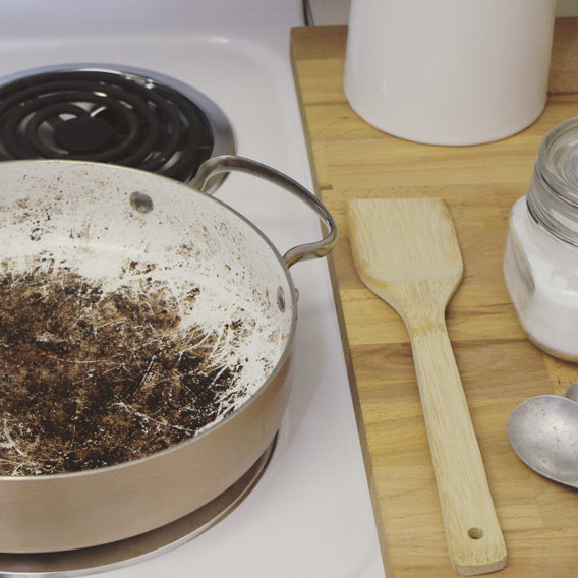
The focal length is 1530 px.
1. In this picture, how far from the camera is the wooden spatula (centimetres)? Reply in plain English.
Roughly 89.4 cm from the viewpoint.
